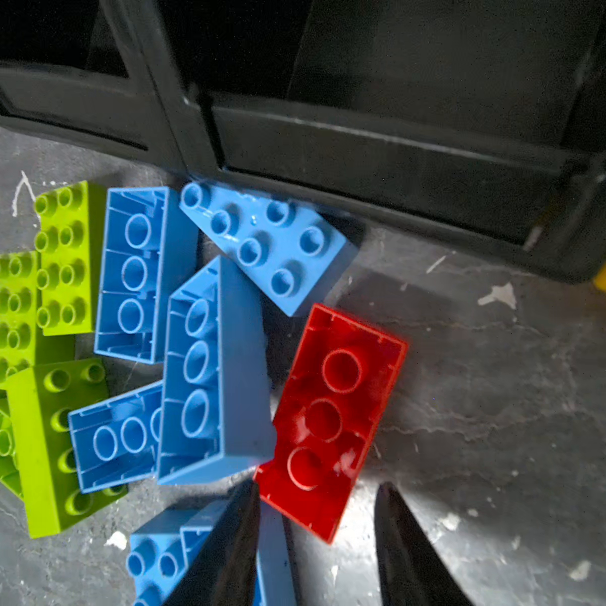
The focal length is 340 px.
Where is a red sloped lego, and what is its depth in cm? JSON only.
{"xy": [350, 358], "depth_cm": 10.9}
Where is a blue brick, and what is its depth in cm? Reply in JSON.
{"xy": [293, 253], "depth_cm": 11.4}
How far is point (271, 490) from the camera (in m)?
0.11
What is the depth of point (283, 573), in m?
0.12
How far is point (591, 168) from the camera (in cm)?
6.3
